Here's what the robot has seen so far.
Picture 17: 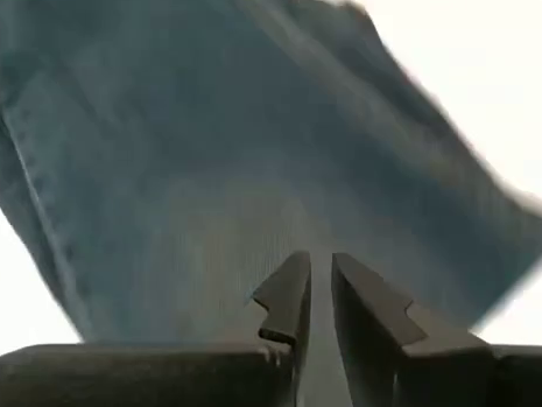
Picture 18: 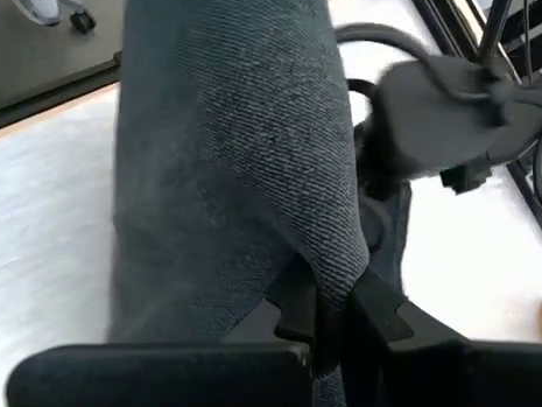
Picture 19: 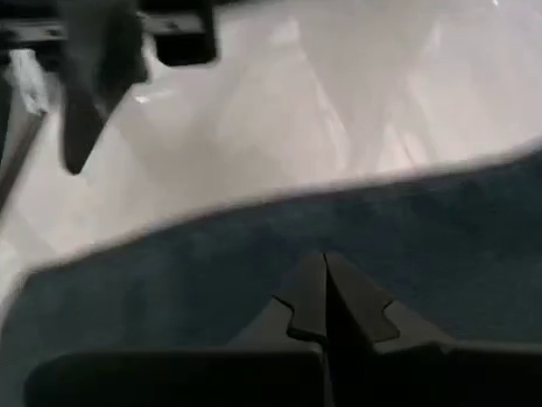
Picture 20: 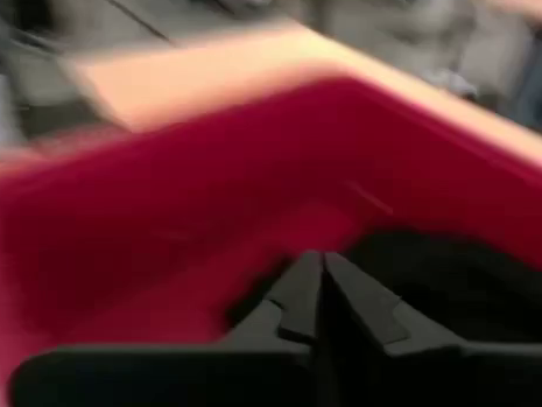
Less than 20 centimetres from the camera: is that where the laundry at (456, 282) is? No.
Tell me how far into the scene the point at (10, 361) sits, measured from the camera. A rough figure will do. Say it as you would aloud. Nineteen centimetres.
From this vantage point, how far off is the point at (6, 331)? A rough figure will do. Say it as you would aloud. Twenty-one centimetres.
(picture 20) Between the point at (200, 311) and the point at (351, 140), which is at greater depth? The point at (351, 140).
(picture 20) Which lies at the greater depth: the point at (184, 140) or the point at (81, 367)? The point at (184, 140).
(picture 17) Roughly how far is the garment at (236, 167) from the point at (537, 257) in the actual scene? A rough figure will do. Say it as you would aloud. Eighteen centimetres.
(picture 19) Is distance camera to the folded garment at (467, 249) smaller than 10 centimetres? No.
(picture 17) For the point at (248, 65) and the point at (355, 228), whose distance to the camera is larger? The point at (248, 65).
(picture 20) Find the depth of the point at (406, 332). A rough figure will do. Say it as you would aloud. Six centimetres.
